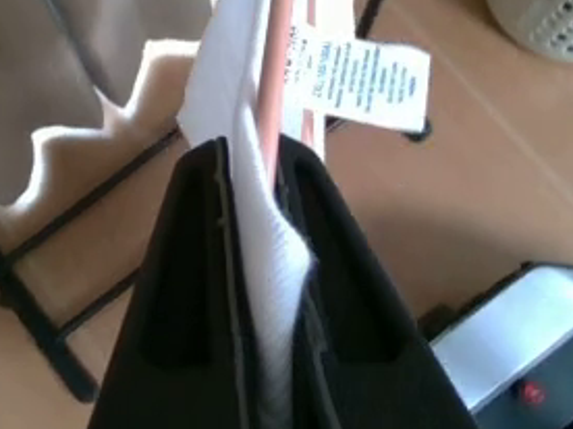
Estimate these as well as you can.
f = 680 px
From where the picture was taken, the spot at pixel 115,202 is about 48 in away.
The camera sees the spot at pixel 453,274 at a depth of 49 in.
The image puts the spot at pixel 48,369 at a depth of 46 in.
The spot at pixel 540,334 lies at roughly 39 in from the camera.
The estimated depth of the spot at pixel 7,378 from the camera is 45 in.
From the lens, the spot at pixel 553,413 is about 38 in away.
The camera sees the spot at pixel 434,187 at a depth of 50 in.
The actual distance between the spot at pixel 540,334 and the spot at pixel 7,378 is close to 34 in.
